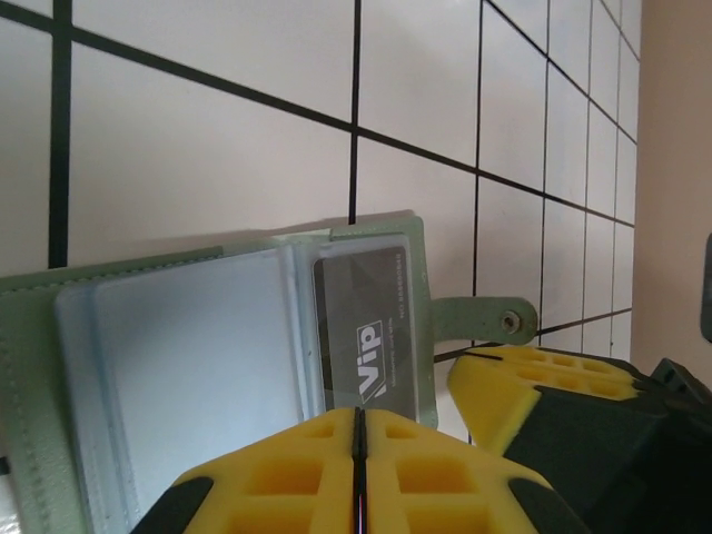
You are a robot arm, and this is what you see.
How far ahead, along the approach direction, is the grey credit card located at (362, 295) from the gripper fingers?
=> The grey credit card located at (362, 295) is 8.2cm ahead.
